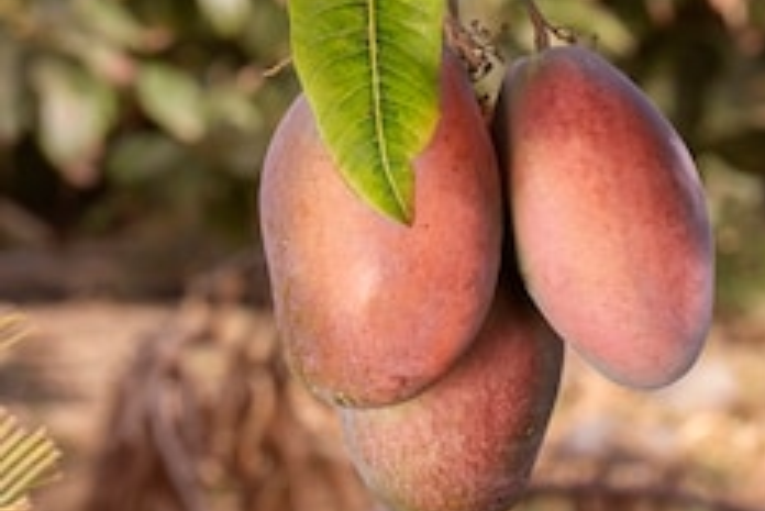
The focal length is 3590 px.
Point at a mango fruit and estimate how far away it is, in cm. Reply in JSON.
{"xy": [380, 265], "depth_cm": 117.4}
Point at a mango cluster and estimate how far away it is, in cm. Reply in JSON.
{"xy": [489, 278], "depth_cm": 120.2}
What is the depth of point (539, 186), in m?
1.22
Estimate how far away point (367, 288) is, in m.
1.18
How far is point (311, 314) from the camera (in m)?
1.20
